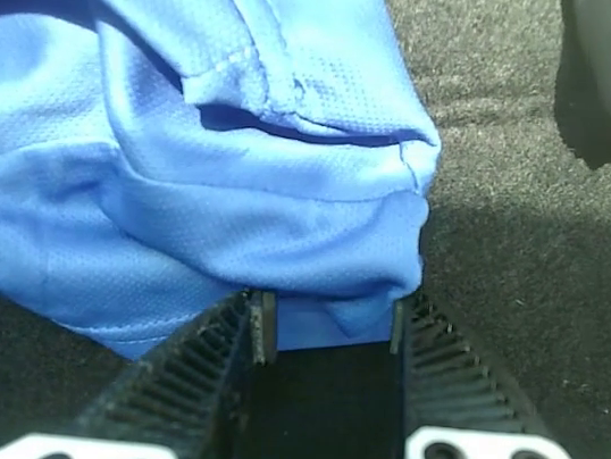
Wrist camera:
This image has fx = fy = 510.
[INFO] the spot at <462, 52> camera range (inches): 5.4
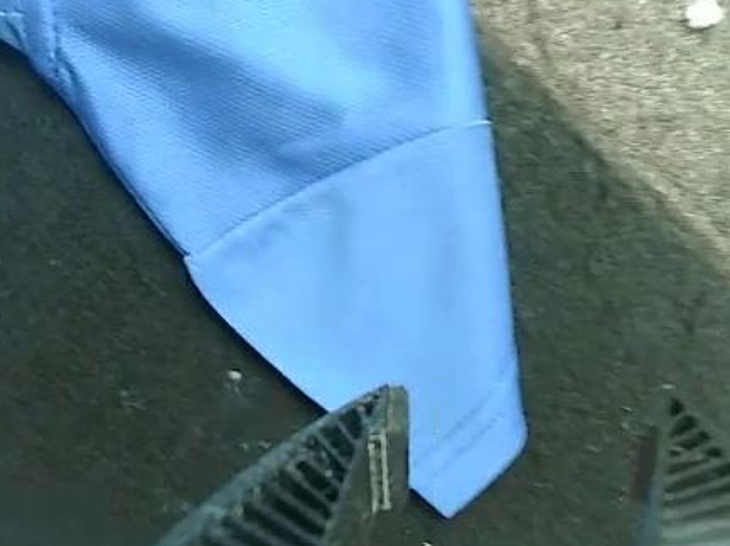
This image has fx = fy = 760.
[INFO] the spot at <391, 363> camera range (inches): 9.2
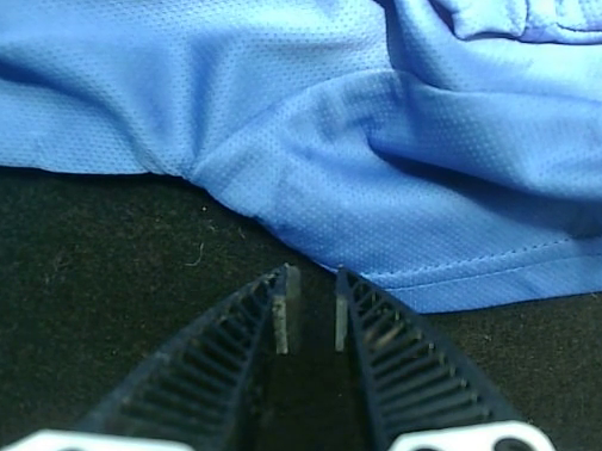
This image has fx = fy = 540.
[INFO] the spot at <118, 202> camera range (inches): 6.3
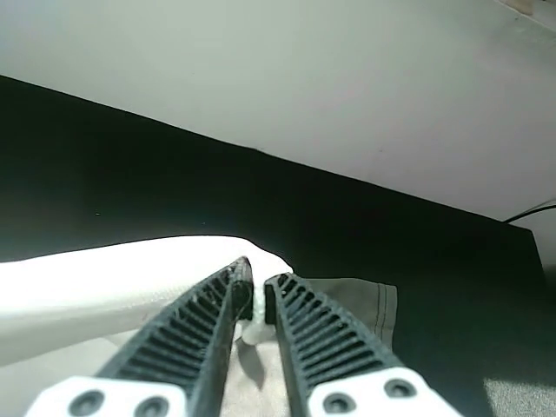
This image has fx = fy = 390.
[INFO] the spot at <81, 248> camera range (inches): 13.1
